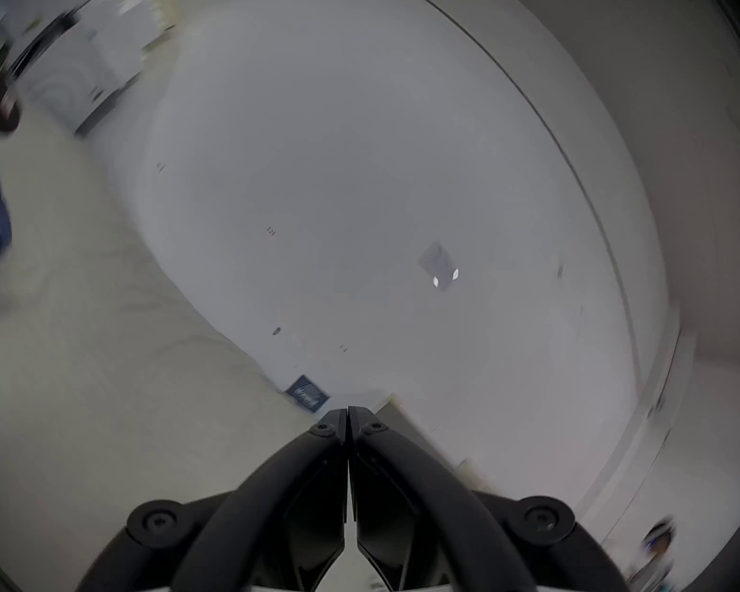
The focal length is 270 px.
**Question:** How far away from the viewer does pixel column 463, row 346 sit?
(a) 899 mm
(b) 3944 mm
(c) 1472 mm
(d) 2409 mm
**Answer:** c

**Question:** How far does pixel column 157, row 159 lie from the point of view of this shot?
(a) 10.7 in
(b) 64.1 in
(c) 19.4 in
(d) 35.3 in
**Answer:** d

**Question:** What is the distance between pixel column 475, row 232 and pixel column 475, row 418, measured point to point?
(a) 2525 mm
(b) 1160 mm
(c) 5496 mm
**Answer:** b

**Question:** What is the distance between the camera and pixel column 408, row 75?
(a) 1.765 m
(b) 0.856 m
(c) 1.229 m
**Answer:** c

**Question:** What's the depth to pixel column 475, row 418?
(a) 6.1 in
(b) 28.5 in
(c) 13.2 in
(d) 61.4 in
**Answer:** d

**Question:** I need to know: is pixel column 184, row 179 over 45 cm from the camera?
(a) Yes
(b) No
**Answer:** a

